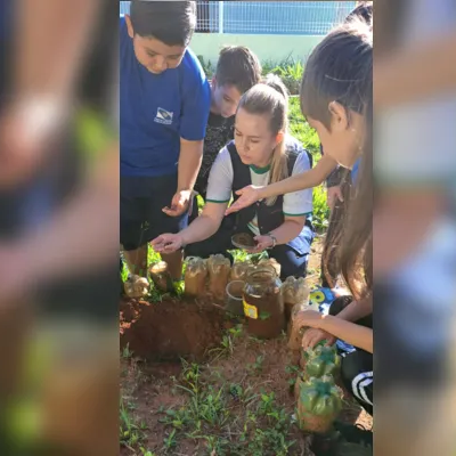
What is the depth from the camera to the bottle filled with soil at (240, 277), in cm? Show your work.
Opposite edges: (246, 261), (231, 296)
Actual span across the view ≈ 13.7 cm
Apparent span = sqrt((246 - 231)^2 + (296 - 261)^2) = 38 px
Focal length ≈ 620 px
Depth = focal length * actual span / apparent span = 620 * 13.7 / 38 = 223.5 cm
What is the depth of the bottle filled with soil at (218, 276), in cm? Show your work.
Opposite edges: (217, 254), (218, 304)
Actual span across the view ≈ 17.8 cm
Apparent span = sqrt((218 - 217)^2 + (304 - 254)^2) = 50 px
Depth = focal length * actual span / apparent span = 620 * 17.8 / 50 = 220.7 cm
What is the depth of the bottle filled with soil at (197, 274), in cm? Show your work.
Opposite edges: (198, 257), (193, 296)
Actual span across the view ≈ 14.2 cm
Apparent span = sqrt((198 - 193)^2 + (296 - 257)^2) = 39 px
Depth = focal length * actual span / apparent span = 620 * 14.2 / 39 = 225.7 cm
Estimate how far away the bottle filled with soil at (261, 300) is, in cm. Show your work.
Opposite edges: (261, 270), (265, 339)
Actual span across the view ≈ 24.4 cm
Apparent span = sqrt((265 - 261)^2 + (339 - 270)^2) = 69 px
Depth = focal length * actual span / apparent span = 620 * 24.4 / 69 = 219.2 cm
